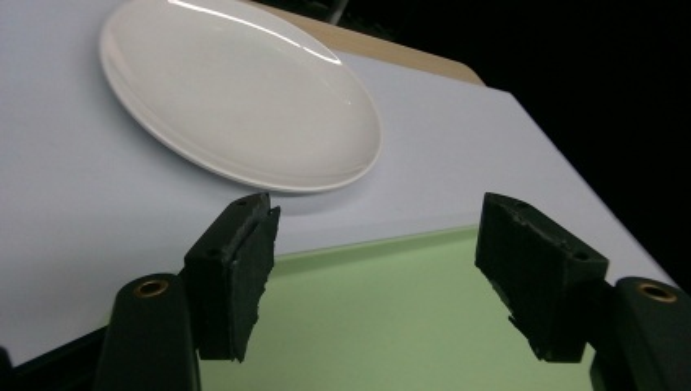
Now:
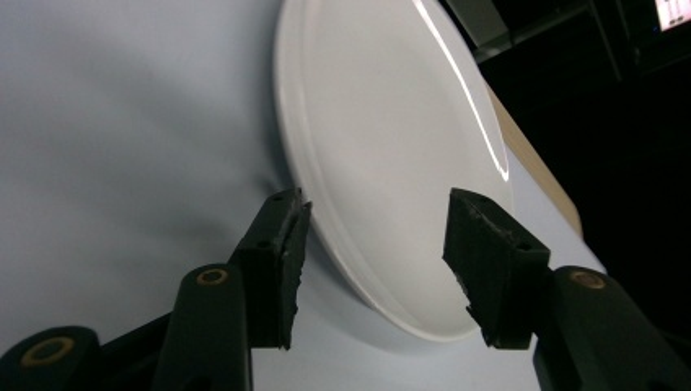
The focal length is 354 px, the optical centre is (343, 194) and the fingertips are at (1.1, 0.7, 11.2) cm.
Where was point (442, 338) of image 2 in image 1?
[365, 170]
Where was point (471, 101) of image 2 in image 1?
[289, 40]
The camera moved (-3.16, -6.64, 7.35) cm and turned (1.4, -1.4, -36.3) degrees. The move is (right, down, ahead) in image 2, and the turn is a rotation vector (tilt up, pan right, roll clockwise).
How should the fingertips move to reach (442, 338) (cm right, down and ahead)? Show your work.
In image 1: (365, 170)
Lens distortion: small
Corrected for the turn = (365, 170) rotated by (-1.4, 1.4, 36.3) degrees = (380, 198)
Shift in y = 198 - 338 = -140 px
Pixels from centre = 198 - 194 = 4 px
Depth = (focal length * move down - pixels from centre * move ahead) / shift = (354 * (-6.64) - 4 * 7.35) / (-140) = (-2350.56 - 29.4) / (-140) = -2379.96 / (-140) = 17.0 cm
Right of the camera = (x - centre x) * depth / focal length = (442 - 343) * 17.0 / 354 = 4.8 cm
Down from the camera = (y - centre y) * depth / focal length = (338 - 194) * 17.0 / 354 = 6.9 cm
Offset = (right, down, depth) - fingertips = (4.8, 6.9, 17.0) - (1.1, 0.7, 11.2) = (3.7, 6.2, 5.8) cm
Between the fingers? no
